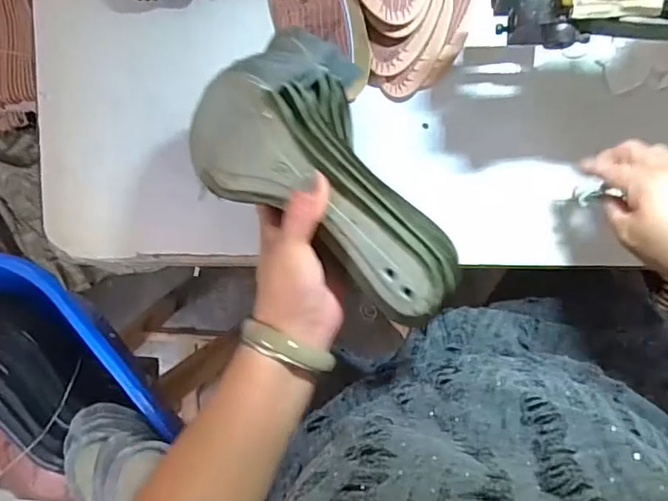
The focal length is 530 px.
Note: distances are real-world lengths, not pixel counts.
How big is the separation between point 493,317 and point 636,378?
13.0 cm

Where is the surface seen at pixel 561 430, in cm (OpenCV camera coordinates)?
(11.3, 8.9, 26.5)

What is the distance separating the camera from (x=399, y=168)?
0.524 metres

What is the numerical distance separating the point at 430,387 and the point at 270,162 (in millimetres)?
178

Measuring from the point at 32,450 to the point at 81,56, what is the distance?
17.14 inches

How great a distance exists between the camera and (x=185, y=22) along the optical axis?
1.788ft

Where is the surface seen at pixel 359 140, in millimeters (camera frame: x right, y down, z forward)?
(26, -108, 522)

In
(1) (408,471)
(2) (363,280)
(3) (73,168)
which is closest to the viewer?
(1) (408,471)

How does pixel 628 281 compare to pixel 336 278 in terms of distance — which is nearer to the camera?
pixel 336 278

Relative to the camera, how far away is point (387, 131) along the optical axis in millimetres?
521

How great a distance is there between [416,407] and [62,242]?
43.9 cm

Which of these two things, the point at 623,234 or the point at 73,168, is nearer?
the point at 623,234

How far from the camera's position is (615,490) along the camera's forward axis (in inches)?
8.27

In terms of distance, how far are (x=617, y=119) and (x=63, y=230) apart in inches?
22.52

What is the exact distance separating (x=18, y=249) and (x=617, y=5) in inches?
61.35

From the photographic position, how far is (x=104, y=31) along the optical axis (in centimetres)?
55.1

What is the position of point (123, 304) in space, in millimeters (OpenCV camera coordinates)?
(-557, 143, 1422)

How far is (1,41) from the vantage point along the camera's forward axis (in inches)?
42.17

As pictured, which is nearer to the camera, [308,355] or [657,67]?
[308,355]

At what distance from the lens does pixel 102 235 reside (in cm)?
57.6

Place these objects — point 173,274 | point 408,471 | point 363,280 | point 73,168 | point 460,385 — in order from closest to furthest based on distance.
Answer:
point 408,471 → point 460,385 → point 363,280 → point 73,168 → point 173,274

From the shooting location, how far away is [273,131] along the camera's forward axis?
1.121 feet

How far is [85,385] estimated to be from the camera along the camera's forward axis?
694mm
